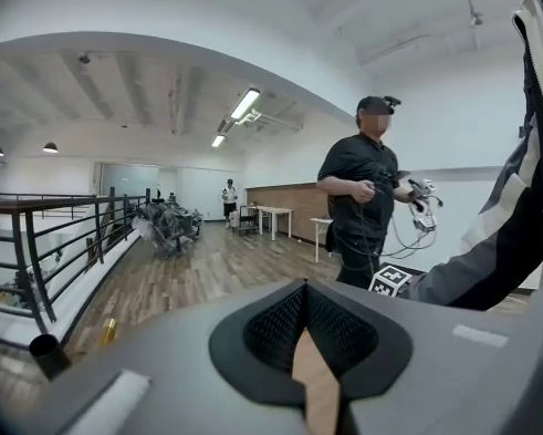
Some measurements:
**Would you say the point at [230, 109] lies more than 2 m from where the camera is?
[A] Yes [B] No**
[A] Yes

**Of the point at [169, 234] and the point at [180, 299], which one is farther from the camera?
[A] the point at [180, 299] [B] the point at [169, 234]**
[B] the point at [169, 234]

**What is the distance between the camera and the point at [288, 226]?
[A] 4.45 m [B] 12.75 m [C] 7.53 m [D] 2.63 m**
[A] 4.45 m

**distance camera the point at [418, 133]
[A] 1.46 m [B] 3.14 m**
[A] 1.46 m

**Which lies at a shorter distance from the camera: the point at [430, 168] or the point at [260, 197]?
[A] the point at [430, 168] [B] the point at [260, 197]**
[A] the point at [430, 168]

